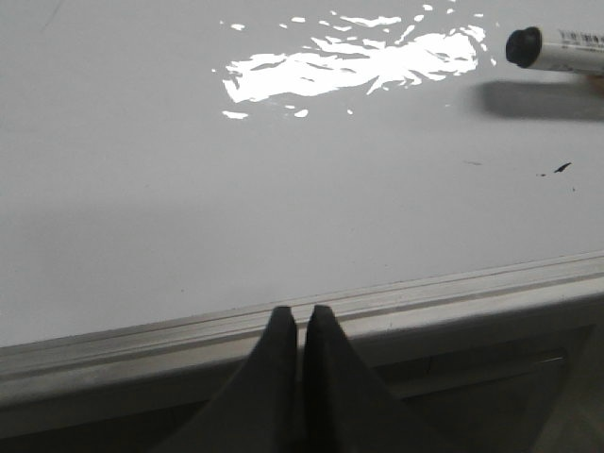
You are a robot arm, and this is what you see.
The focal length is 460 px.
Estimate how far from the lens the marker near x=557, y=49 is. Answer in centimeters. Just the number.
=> 19.2
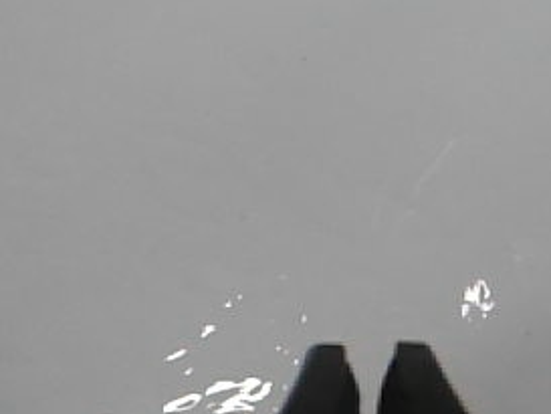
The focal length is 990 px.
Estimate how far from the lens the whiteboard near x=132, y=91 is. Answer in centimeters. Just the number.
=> 24.2
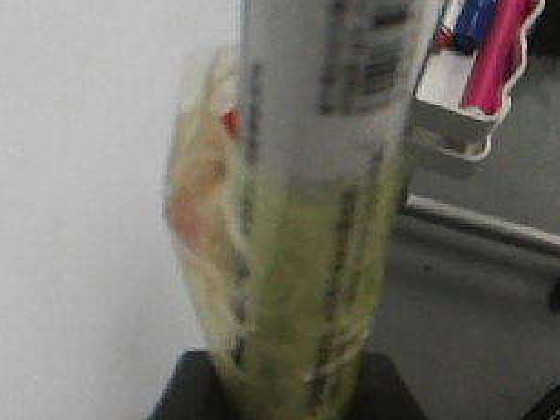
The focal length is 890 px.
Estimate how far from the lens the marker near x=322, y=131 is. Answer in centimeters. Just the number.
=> 8.3
